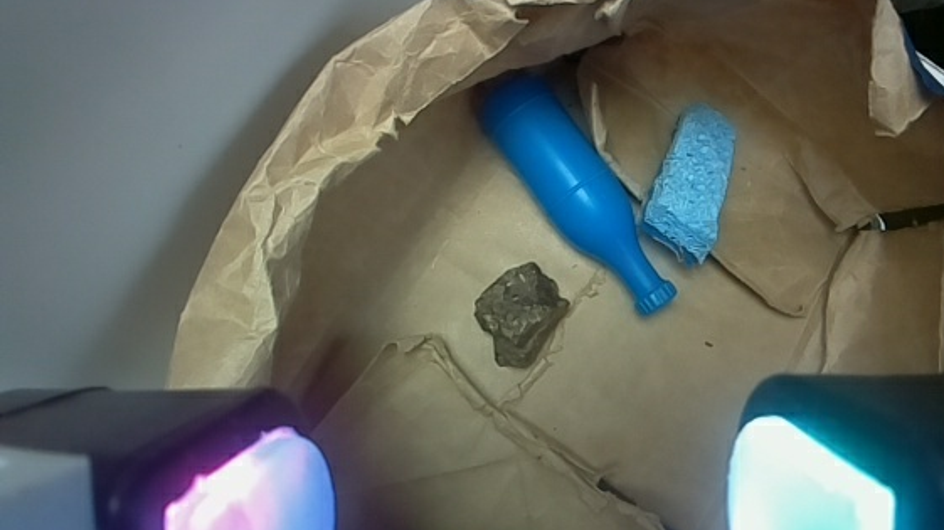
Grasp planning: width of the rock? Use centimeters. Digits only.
3.4
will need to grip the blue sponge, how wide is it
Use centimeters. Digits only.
2.9
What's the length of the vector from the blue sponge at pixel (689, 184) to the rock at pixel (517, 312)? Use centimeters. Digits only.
8.7
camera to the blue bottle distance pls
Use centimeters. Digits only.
22.1
